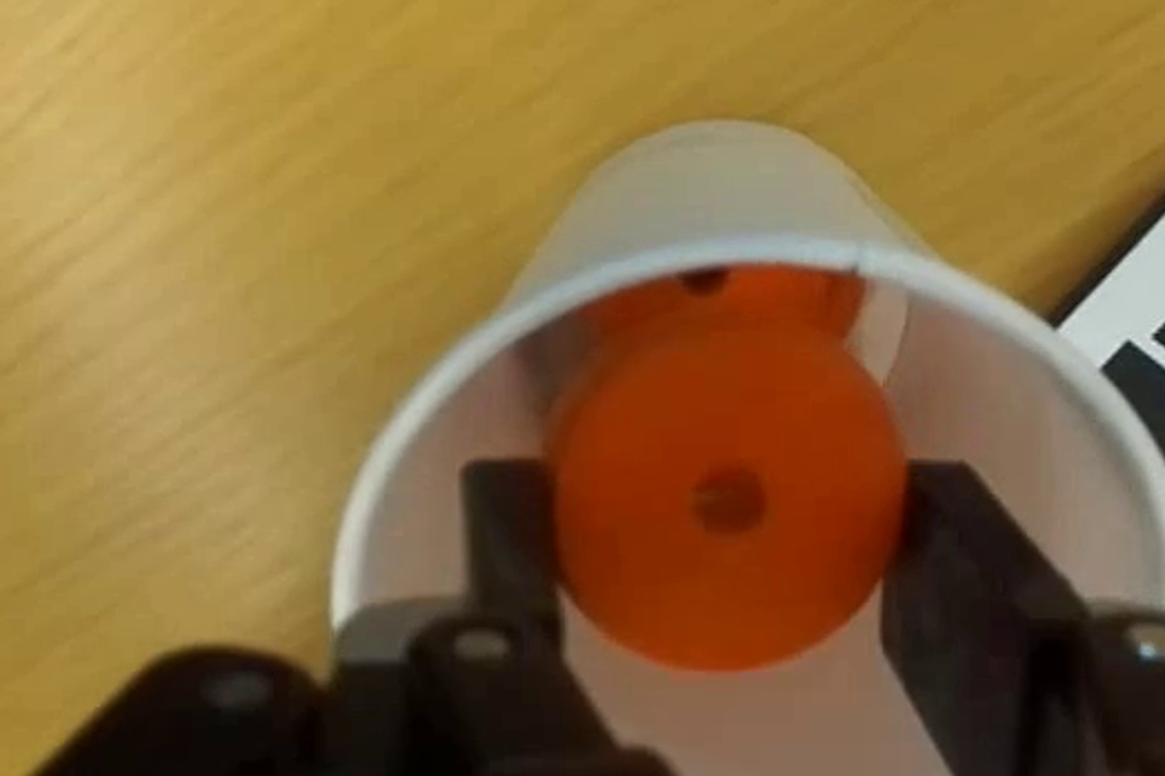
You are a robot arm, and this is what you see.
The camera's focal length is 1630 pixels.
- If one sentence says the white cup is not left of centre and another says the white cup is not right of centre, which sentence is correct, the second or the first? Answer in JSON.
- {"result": "the first"}
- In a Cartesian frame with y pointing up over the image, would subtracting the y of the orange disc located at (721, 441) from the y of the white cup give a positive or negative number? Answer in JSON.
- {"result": "negative"}
